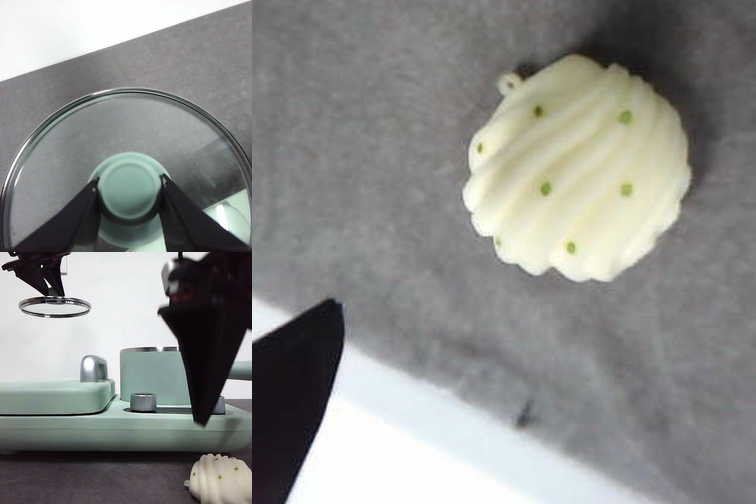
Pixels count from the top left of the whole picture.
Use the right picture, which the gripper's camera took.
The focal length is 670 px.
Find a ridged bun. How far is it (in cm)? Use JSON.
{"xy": [580, 166], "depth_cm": 15.5}
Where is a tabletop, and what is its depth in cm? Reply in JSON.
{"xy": [258, 27], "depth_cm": 18.5}
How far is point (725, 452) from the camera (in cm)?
19.6
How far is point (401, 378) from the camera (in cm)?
20.3
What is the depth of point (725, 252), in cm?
18.5
